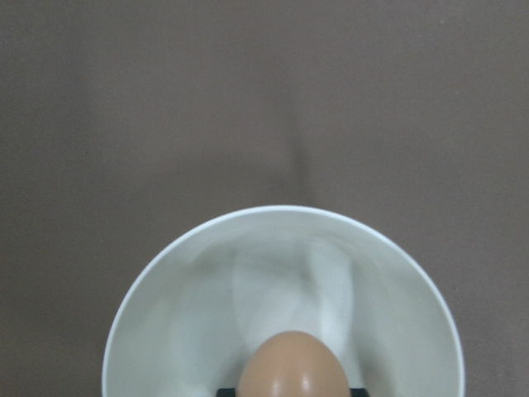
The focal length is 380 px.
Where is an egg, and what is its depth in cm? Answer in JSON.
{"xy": [293, 365], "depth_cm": 14.5}
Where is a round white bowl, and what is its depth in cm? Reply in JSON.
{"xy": [256, 273], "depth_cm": 16.7}
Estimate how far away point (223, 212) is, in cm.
17.2
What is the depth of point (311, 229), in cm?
16.1
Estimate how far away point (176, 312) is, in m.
0.16
